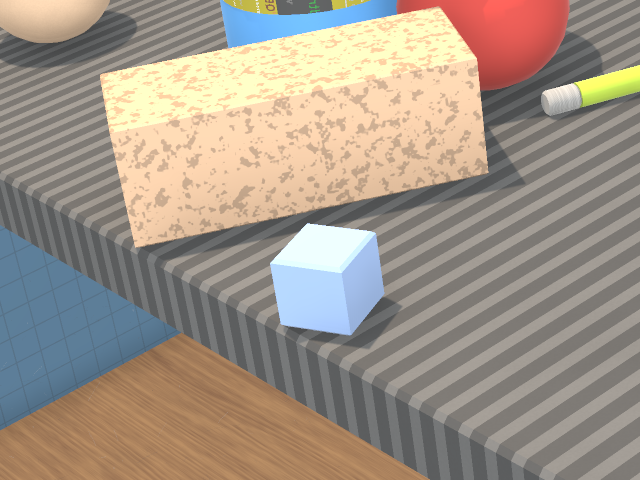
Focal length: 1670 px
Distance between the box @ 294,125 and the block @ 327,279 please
approximately 8.9 centimeters

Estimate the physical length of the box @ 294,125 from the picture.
approximately 13.4 centimeters

